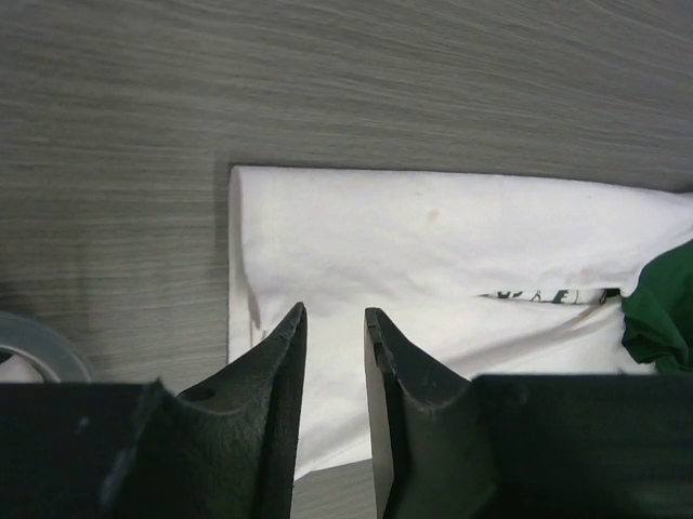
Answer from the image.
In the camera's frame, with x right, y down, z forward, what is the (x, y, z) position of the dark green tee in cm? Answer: 32.3, 5.1, 43.8
